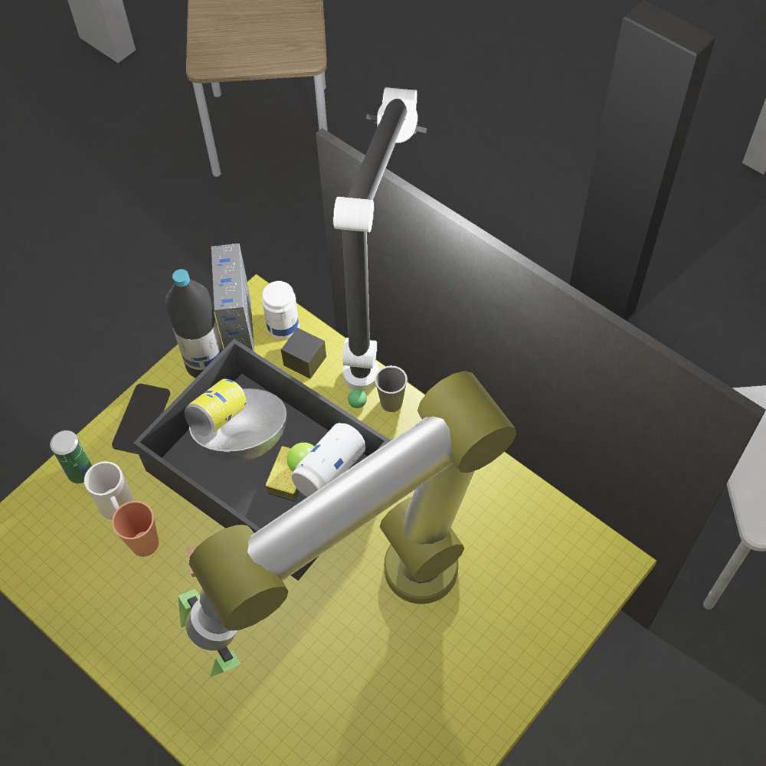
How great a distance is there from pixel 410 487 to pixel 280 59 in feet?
7.196

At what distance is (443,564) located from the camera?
2.043m

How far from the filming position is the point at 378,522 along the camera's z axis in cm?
223.9

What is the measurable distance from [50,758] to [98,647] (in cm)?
96.9

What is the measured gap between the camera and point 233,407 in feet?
7.348

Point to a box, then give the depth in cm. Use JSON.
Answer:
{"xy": [303, 353], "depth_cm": 237.1}

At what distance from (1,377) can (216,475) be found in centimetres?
148.9

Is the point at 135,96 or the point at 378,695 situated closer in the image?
the point at 378,695

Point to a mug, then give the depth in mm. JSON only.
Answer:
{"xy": [104, 483], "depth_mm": 2256}

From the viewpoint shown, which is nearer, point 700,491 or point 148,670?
point 148,670

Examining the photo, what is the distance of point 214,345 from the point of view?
2.342 meters

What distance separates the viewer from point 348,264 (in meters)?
2.081

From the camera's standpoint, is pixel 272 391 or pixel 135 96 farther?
pixel 135 96

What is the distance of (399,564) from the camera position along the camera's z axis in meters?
2.148

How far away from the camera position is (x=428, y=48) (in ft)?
13.836

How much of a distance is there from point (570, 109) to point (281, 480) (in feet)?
7.578

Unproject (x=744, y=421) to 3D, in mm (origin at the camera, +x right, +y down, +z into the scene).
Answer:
(669, 72, 2103)

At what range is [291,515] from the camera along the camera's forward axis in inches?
67.39

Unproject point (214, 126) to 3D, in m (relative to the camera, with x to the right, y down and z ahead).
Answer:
(-0.600, -0.914, 4.037)
